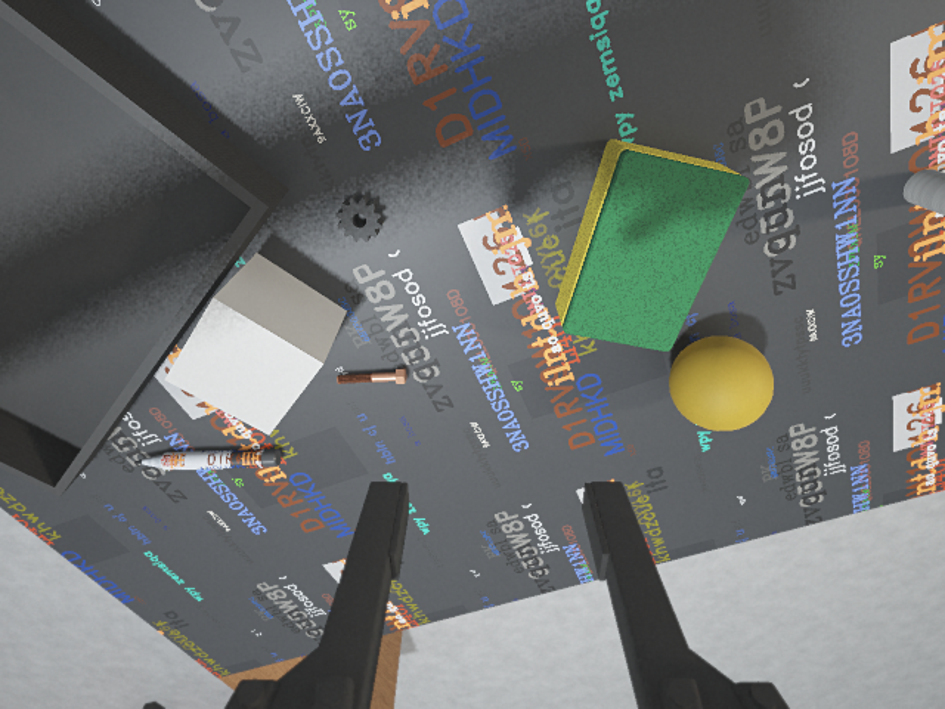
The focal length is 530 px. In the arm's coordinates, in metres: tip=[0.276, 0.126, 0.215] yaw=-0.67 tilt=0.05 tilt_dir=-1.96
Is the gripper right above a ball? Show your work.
Ball: pixel (721, 383)
Spot straight below the gripper: (482, 263)
Error right in the picture ~ 0.131 m
Error up in the picture ~ -0.051 m
Picture right, in the arm's axes = (cos(yaw), sin(yaw)) = (cos(-0.67), sin(-0.67)) = (0.784, -0.621)
Picture up, in the arm's axes = (-sin(yaw), cos(yaw)) = (0.621, 0.784)
Move = error right * picture right + error up * picture up = 0.131 * (0.784, -0.621) + (-0.051) * (0.621, 0.784) = (0.071, -0.121) m
Target = tip + move = (0.276, 0.126) + (0.071, -0.121) = (0.347, 0.005) m
Distance to move = sqrt(0.071**2 + (-0.121)**2) = 0.140 m
Lined up (within 0.02 m)? 0.140 >= 0.02, so no
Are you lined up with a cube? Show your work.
Cube: pixel (257, 344)
Spot straight below the gripper: (482, 263)
Error right in the picture ~ -0.114 m
Error up in the picture ~ -0.019 m
Picture right, in the arm's axes = (cos(yaw), sin(yaw)) = (cos(-0.67), sin(-0.67)) = (0.784, -0.621)
Picture up, in the arm's axes = (-sin(yaw), cos(yaw)) = (0.621, 0.784)
Move = error right * picture right + error up * picture up = -0.114 * (0.784, -0.621) + (-0.019) * (0.621, 0.784) = (-0.101, 0.056) m
Target = tip + move = (0.276, 0.126) + (-0.101, 0.056) = (0.175, 0.182) m
Distance to move = sqrt((-0.101)**2 + 0.056**2) = 0.115 m
Lined up (within 0.02 m)? 0.115 >= 0.02, so no
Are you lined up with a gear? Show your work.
Gear: pixel (355, 223)
Spot straight below the gripper: (482, 263)
Error right in the picture ~ -0.069 m
Error up in the picture ~ 0.026 m
Picture right, in the arm's axes = (cos(yaw), sin(yaw)) = (cos(-0.67), sin(-0.67)) = (0.784, -0.621)
Picture up, in the arm's axes = (-sin(yaw), cos(yaw)) = (0.621, 0.784)
Move = error right * picture right + error up * picture up = -0.069 * (0.784, -0.621) + 0.026 * (0.621, 0.784) = (-0.038, 0.063) m
Target = tip + move = (0.276, 0.126) + (-0.038, 0.063) = (0.238, 0.189) m
Distance to move = sqrt((-0.038)**2 + 0.063**2) = 0.074 m
Lined up (within 0.02 m)? 0.074 >= 0.02, so no
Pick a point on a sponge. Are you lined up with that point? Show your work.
Sponge: pixel (645, 244)
Spot straight below the gripper: (482, 263)
Error right in the picture ~ 0.081 m
Error up in the picture ~ 0.023 m
Picture right, in the arm's axes = (cos(yaw), sin(yaw)) = (cos(-0.67), sin(-0.67)) = (0.784, -0.621)
Picture up, in the arm's axes = (-sin(yaw), cos(yaw)) = (0.621, 0.784)
Move = error right * picture right + error up * picture up = 0.081 * (0.784, -0.621) + 0.023 * (0.621, 0.784) = (0.078, -0.032) m
Target = tip + move = (0.276, 0.126) + (0.078, -0.032) = (0.354, 0.094) m
Distance to move = sqrt(0.078**2 + (-0.032)**2) = 0.084 m
Lined up (within 0.02 m)? 0.084 >= 0.02, so no
